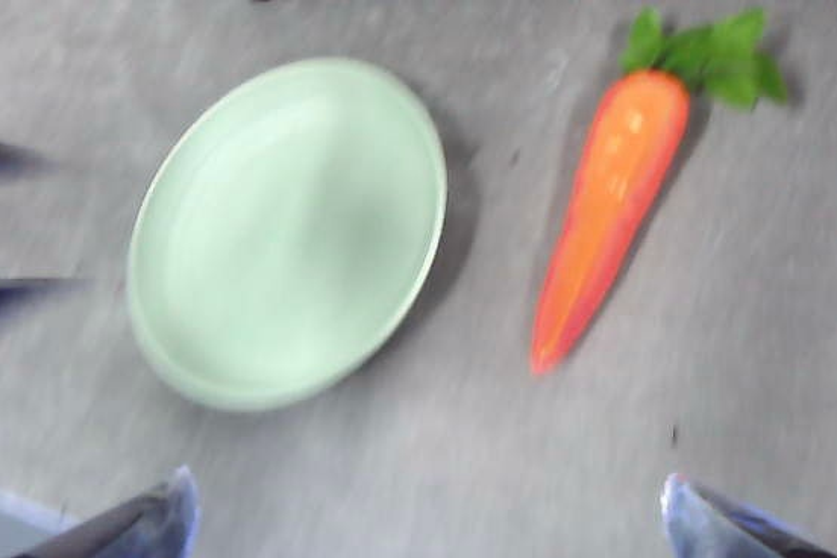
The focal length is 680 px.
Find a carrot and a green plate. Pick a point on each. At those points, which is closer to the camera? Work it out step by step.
Carrot: at (637, 132), depth ≈ 30.8 cm
Green plate: at (287, 234), depth ≈ 40.5 cm
Depths: 30.8 < 40.5
Closer to the camera: carrot
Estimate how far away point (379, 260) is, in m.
0.378
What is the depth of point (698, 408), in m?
0.299
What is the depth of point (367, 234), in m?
0.385
